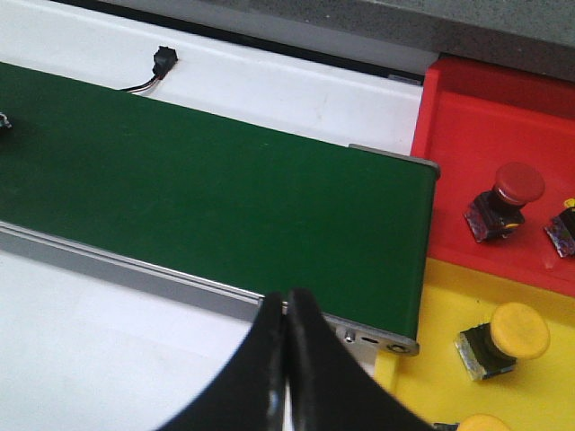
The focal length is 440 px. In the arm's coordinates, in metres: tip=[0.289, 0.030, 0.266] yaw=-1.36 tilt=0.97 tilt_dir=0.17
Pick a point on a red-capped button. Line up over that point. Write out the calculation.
Red-capped button: pixel (519, 184)
Going straight down, the gripper lands: below the image
Error right in the image ≈ 0.188 m
Error up in the image ≈ 0.171 m
Image right, in the arm's axes = (cos(yaw), sin(yaw)) = (cos(-1.36), sin(-1.36)) = (0.209, -0.978)
Image up, in the arm's axes = (-sin(yaw), cos(yaw)) = (0.978, 0.209)
Move = error right × image right + error up × image up = 0.188 × (0.209, -0.978) + 0.171 × (0.978, 0.209) = (0.207, -0.148) m
New position = tip + move = (0.289, 0.030) + (0.207, -0.148) = (0.496, -0.118) m
Distance to move = √(0.207² + (-0.148)²) = 0.254 m
Lined up before the move (within 0.02 m)? 0.254 ≥ 0.02, so no
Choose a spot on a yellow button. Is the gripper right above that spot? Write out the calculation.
Yellow button: pixel (519, 331)
Going straight down, the gripper lands: below the image
Error right in the image ≈ 0.154 m
Error up in the image ≈ 0.056 m
Image right, in the arm's axes = (cos(yaw), sin(yaw)) = (cos(-1.36), sin(-1.36)) = (0.209, -0.978)
Image up, in the arm's axes = (-sin(yaw), cos(yaw)) = (0.978, 0.209)
Move = error right × image right + error up × image up = 0.154 × (0.209, -0.978) + 0.056 × (0.978, 0.209) = (0.087, -0.139) m
New position = tip + move = (0.289, 0.030) + (0.087, -0.139) = (0.376, -0.109) m
Distance to move = √(0.087² + (-0.139)²) = 0.164 m
Lined up (within 0.02 m)? 0.164 ≥ 0.02, so no
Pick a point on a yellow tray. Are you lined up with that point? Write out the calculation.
Yellow tray: pixel (532, 397)
Going straight down, the gripper lands: below the image
Error right in the image ≈ 0.192 m
Error up in the image ≈ 0.032 m
Image right, in the arm's axes = (cos(yaw), sin(yaw)) = (cos(-1.36), sin(-1.36)) = (0.209, -0.978)
Image up, in the arm's axes = (-sin(yaw), cos(yaw)) = (0.978, 0.209)
Move = error right × image right + error up × image up = 0.192 × (0.209, -0.978) + 0.032 × (0.978, 0.209) = (0.071, -0.181) m
New position = tip + move = (0.289, 0.030) + (0.071, -0.181) = (0.360, -0.151) m
Distance to move = √(0.071² + (-0.181)²) = 0.194 m
Lined up (within 0.02 m)? 0.194 ≥ 0.02, so no
